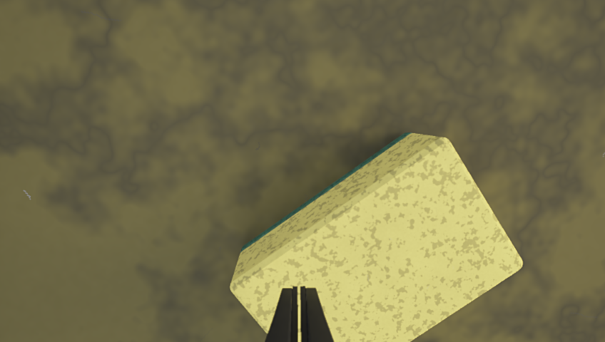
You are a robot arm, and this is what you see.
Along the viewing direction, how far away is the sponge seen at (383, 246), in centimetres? about 12.4 centimetres
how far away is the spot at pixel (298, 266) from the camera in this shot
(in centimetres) about 12.3 centimetres
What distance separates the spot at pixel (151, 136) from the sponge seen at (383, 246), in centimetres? about 11.4 centimetres
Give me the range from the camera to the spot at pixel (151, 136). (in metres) about 0.148 metres
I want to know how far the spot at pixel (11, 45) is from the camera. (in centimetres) about 13.8 centimetres
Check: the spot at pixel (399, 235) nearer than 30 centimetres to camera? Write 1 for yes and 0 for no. 1
